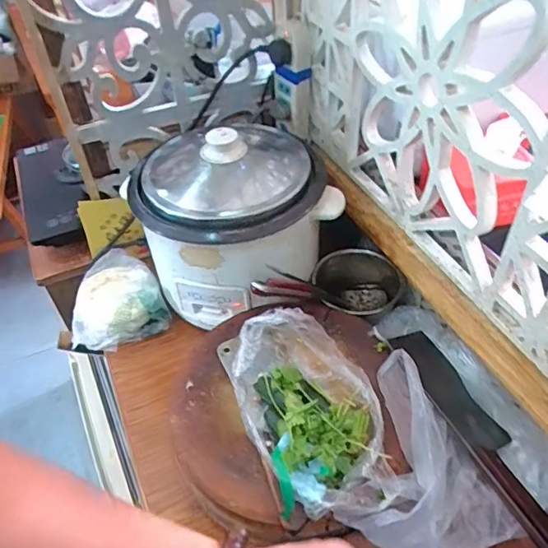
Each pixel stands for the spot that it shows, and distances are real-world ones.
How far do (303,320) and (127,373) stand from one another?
331mm

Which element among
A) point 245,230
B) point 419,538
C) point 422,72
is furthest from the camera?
point 245,230

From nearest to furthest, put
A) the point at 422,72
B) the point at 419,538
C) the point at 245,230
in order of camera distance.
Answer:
1. the point at 419,538
2. the point at 422,72
3. the point at 245,230

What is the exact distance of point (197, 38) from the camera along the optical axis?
0.764m

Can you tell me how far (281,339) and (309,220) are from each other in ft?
0.574

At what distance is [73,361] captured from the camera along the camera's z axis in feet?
3.147

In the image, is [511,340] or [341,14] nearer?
[511,340]

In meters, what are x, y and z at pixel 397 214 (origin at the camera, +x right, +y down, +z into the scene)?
(0.169, -0.082, 0.708)

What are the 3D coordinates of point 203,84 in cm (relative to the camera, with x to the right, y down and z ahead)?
(-11.0, -29.8, 80.9)

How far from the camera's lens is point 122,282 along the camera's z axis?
84.1 cm

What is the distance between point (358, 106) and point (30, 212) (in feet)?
2.647

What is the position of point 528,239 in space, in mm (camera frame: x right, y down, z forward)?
(245, -34, 496)

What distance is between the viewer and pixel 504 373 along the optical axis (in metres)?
0.565

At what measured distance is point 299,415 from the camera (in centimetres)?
55.9

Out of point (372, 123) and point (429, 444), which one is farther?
point (372, 123)

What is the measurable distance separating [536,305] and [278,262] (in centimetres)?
31.2

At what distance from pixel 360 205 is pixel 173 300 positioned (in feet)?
1.035

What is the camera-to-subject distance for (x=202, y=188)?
728mm

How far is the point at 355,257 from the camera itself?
82.1cm

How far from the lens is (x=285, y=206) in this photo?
67.0 centimetres

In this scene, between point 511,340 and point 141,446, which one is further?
point 141,446

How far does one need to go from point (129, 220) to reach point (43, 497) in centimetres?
56.7

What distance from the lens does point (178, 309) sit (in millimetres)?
782
